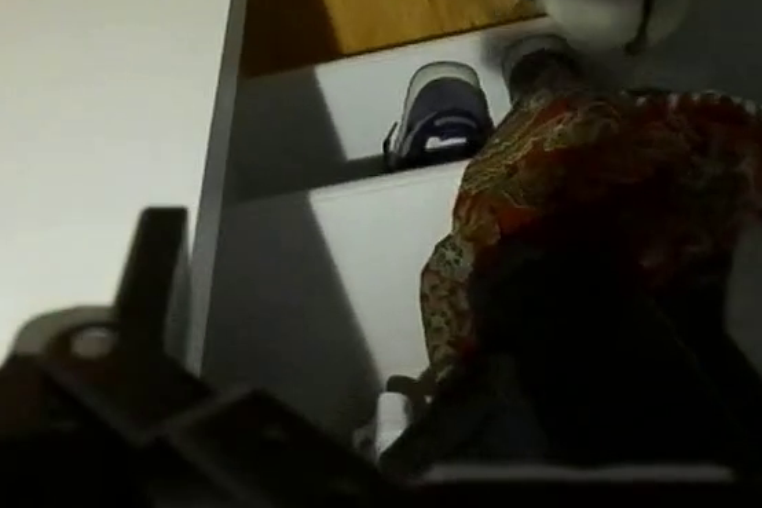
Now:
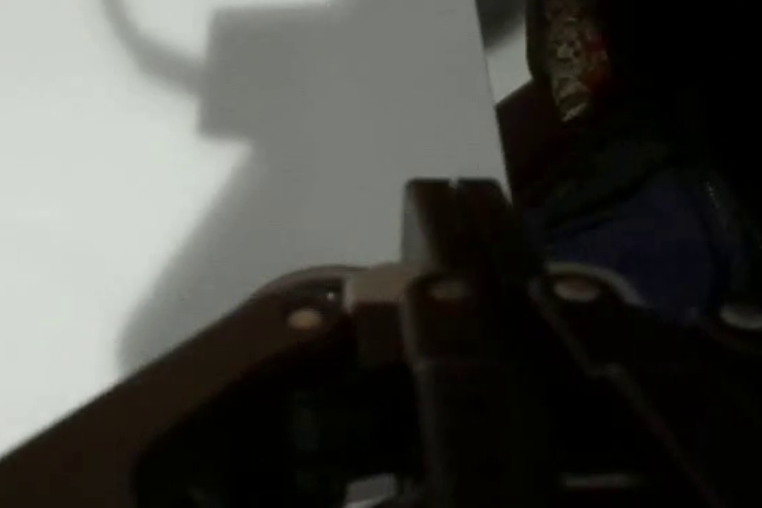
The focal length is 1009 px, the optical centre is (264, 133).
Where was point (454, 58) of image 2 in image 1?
hidden
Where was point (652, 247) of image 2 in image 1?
hidden
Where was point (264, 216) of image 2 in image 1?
hidden
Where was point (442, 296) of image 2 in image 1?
on the gripper
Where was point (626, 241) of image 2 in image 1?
hidden
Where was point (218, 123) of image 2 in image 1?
hidden
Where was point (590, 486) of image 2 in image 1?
on the gripper
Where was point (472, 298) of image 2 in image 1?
on the gripper
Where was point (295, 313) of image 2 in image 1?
on the gripper
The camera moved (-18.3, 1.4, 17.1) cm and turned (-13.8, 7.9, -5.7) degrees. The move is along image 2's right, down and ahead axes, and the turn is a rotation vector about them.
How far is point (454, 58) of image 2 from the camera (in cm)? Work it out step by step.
Same point in image 1: hidden, so can't triangulate
Depth ≈ 31.4 cm
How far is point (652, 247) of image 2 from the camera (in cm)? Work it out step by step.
Same point in image 1: hidden, so can't triangulate
Depth ≈ 58.6 cm
